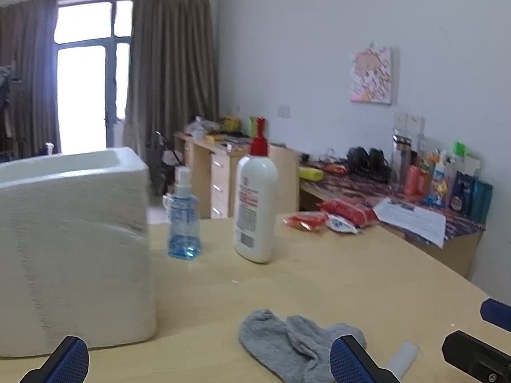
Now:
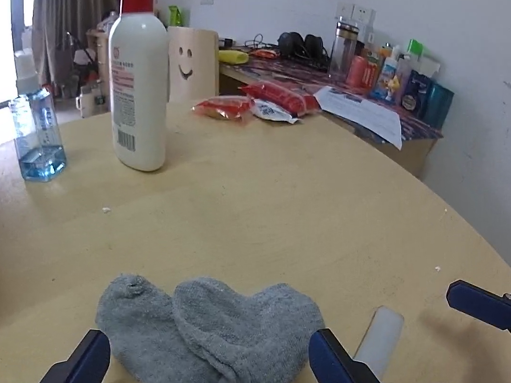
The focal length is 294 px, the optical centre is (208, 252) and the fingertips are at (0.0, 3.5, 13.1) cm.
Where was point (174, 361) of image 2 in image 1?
[284, 353]
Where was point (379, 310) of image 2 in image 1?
[404, 342]
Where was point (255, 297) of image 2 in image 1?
[328, 328]
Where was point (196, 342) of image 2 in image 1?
[299, 339]
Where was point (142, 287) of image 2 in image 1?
[270, 314]
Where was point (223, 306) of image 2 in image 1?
[312, 328]
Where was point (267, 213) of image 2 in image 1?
[337, 291]
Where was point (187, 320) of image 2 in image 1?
[294, 330]
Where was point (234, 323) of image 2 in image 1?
[317, 337]
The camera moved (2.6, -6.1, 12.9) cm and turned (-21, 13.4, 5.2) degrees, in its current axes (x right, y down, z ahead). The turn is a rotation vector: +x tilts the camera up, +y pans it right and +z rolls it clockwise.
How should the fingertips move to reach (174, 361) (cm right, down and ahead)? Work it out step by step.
In image 1: (284, 353)
Lens distortion: small
With the camera's turn undone = (284, 353) rotated by (21, -13.4, -5.2) degrees = (214, 236)
Shift in y = 236 - 361 = -125 px
Pixels from centre = 236 - 252 = -16 px
Depth = (focal length × move down - pixels from centre × move ahead) / shift = (294 × (-6.1) - (-16) × 12.9) / (-125) = (-1793.4 - (-206.4)) / (-125) = -1587 / (-125) = 12.7 cm
Right of the camera ≈ -1.6 cm
Down from the camera ≈ 4.9 cm
Offset = (right, down, depth) - fingertips = (-1.6, 4.9, 12.7) - (0.0, 3.5, 13.1) = (-1.6, 1.4, -0.4) cm
Between the fingers? maybe
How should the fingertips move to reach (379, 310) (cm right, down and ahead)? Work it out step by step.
In image 1: (404, 342)
Lens distortion: too large to triangulate
Depth by eye ≈ 16.8 cm
Right of the camera ≈ 11.3 cm
Down from the camera ≈ 3.8 cm
Offset = (right, down, depth) - fingertips = (11.3, 3.8, 16.8) - (0.0, 3.5, 13.1) = (11.3, 0.3, 3.7) cm
Between the fingers? no
